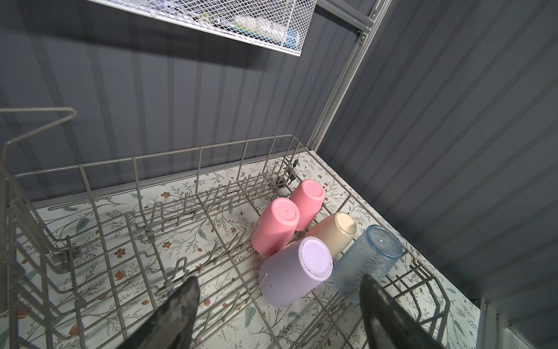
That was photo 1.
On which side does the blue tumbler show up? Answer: right
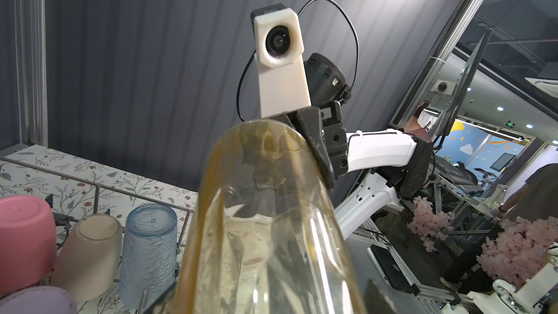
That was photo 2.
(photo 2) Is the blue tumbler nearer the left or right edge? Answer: left
